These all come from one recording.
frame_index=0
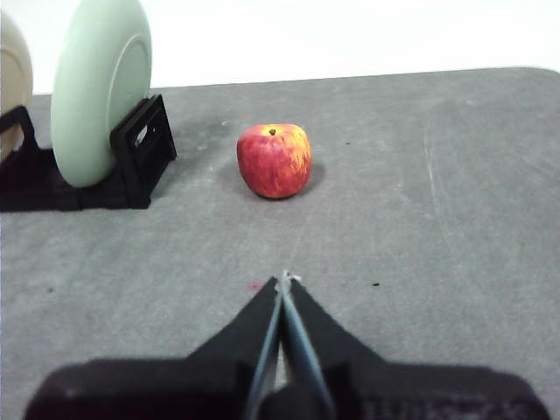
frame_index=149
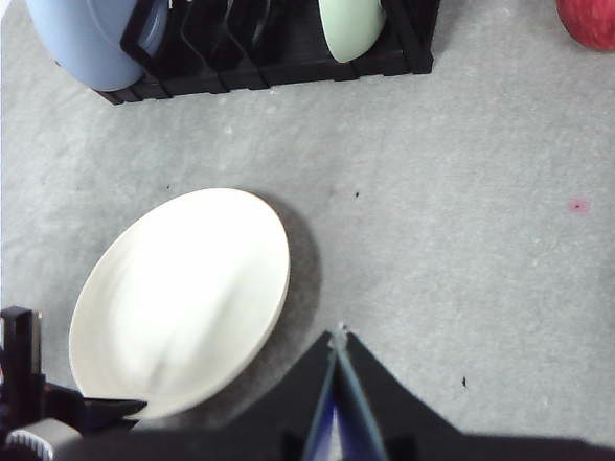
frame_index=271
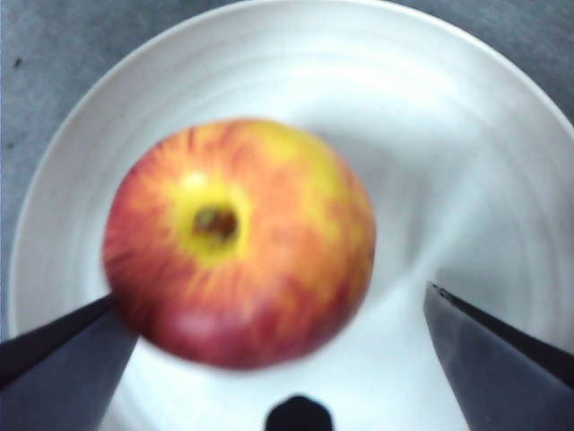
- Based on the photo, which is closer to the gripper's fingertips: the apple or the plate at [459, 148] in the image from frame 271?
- the apple
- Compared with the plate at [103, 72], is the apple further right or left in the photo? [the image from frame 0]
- right
